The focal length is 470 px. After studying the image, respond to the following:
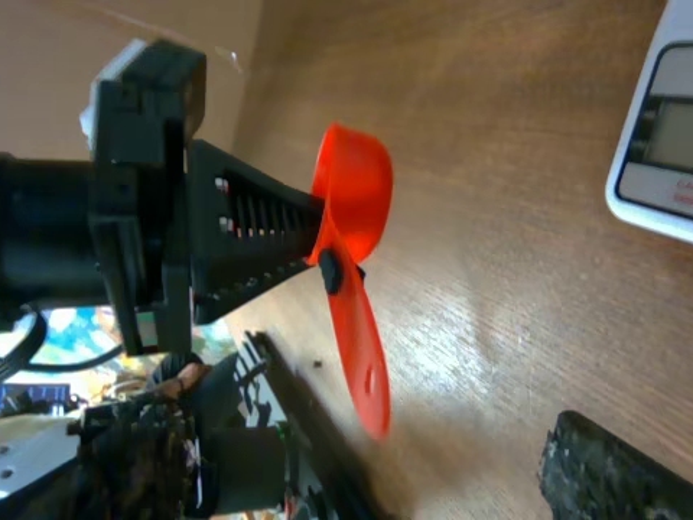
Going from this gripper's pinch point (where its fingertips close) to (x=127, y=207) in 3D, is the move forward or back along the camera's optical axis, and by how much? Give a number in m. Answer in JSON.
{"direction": "forward", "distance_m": 0.063}

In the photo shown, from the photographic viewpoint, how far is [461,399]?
25.8cm

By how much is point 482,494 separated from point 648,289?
132 millimetres

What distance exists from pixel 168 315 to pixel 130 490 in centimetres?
11.7

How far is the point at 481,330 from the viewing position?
9.87 inches

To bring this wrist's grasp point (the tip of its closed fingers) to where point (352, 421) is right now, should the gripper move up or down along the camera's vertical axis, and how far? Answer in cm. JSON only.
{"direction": "down", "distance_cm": 8.8}

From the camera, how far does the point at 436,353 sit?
0.281m

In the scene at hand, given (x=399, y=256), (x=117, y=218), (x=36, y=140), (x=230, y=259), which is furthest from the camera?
(x=36, y=140)

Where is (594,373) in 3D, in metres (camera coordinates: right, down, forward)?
(0.104, 0.047, 0.190)

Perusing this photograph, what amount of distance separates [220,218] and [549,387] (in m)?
0.161

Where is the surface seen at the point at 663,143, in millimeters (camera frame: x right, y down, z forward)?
(112, -41, 159)

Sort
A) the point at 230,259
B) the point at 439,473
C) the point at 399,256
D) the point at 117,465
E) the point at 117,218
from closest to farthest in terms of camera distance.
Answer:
the point at 117,465 < the point at 117,218 < the point at 230,259 < the point at 439,473 < the point at 399,256

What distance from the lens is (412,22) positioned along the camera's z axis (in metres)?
0.358

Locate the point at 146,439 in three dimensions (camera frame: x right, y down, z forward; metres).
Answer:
(-0.034, 0.030, 0.081)

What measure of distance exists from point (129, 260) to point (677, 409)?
0.202m

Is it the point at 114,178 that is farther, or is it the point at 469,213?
the point at 469,213

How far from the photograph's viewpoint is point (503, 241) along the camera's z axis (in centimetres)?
24.5

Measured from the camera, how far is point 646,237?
177mm

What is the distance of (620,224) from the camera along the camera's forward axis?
0.615ft

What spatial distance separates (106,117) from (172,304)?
71mm

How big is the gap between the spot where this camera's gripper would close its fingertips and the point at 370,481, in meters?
0.262

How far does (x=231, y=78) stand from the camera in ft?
2.647

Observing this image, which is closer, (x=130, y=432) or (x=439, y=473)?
(x=130, y=432)

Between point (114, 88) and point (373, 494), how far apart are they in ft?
0.941

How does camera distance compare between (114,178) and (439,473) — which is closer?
(114,178)

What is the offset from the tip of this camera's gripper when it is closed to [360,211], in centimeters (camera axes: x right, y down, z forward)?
(0.0, -5.4, 9.1)

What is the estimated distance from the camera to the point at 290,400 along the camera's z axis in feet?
1.426
